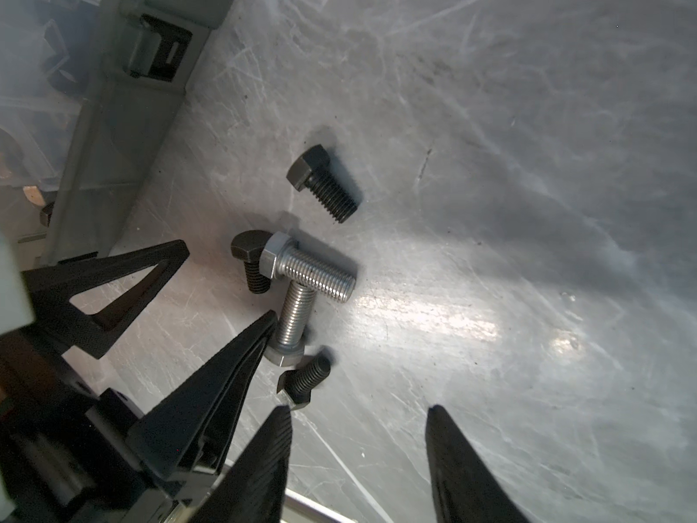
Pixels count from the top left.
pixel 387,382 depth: 6.8 inches.
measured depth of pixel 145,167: 7.9 inches.
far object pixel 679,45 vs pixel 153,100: Pixel 153,100.
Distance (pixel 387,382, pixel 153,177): 8.1 inches.
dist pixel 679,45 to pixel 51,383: 9.6 inches.
